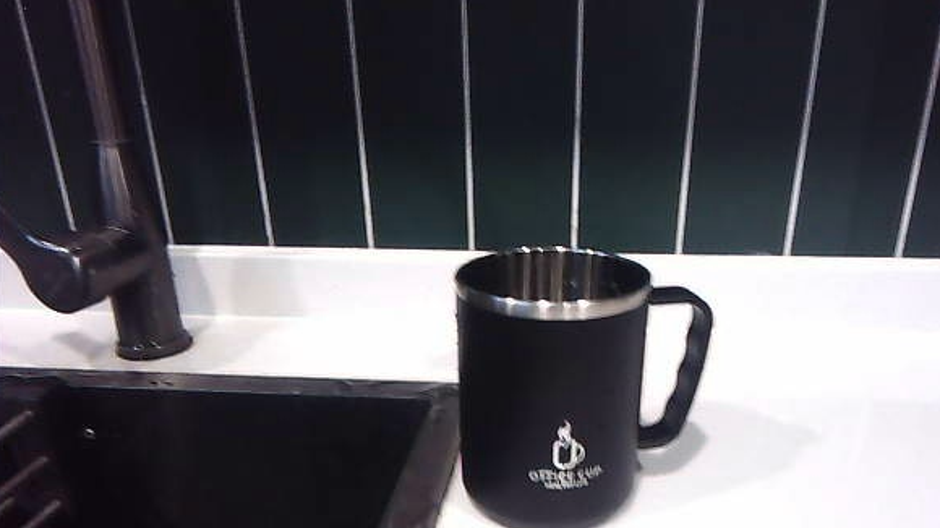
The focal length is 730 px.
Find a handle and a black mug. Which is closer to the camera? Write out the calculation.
Handle: pixel (666, 428), depth ~ 35.3 cm
Black mug: pixel (551, 319), depth ~ 28.2 cm
Depths: 28.2 < 35.3
Closer to the camera: black mug
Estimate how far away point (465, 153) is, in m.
0.527
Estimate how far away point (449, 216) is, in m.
0.546
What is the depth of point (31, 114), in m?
0.540
